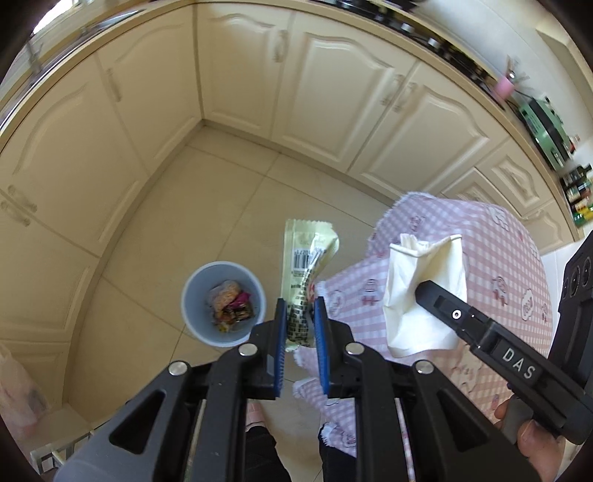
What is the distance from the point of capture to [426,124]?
0.622 metres

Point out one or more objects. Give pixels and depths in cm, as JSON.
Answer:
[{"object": "grey-blue trash bin", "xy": [192, 296], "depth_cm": 63.9}, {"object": "pink checked cloth", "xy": [493, 259], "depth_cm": 27.8}, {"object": "tiled floor", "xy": [222, 207], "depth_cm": 96.2}, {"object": "pale yellow snack wrapper", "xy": [305, 259], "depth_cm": 12.8}]

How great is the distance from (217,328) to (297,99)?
923 mm

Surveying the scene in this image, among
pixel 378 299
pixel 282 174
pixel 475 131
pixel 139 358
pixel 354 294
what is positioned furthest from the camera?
pixel 282 174

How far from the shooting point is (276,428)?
27.84 inches

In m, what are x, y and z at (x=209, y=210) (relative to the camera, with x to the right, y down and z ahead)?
(-0.394, -0.162, 0.945)

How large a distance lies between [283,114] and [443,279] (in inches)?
36.73

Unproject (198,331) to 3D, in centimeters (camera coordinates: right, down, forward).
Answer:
(-28.7, 23.9, 57.4)

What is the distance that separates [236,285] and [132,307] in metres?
0.487

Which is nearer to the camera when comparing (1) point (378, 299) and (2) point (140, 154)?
(1) point (378, 299)

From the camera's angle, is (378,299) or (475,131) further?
(475,131)

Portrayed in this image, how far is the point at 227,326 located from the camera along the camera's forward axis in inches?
30.56

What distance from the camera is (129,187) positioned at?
727 millimetres

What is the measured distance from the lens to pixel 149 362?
0.693 meters

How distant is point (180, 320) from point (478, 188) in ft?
4.377

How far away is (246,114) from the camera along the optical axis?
0.913 m

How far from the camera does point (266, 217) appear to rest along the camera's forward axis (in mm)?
987

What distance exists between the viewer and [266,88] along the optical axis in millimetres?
748
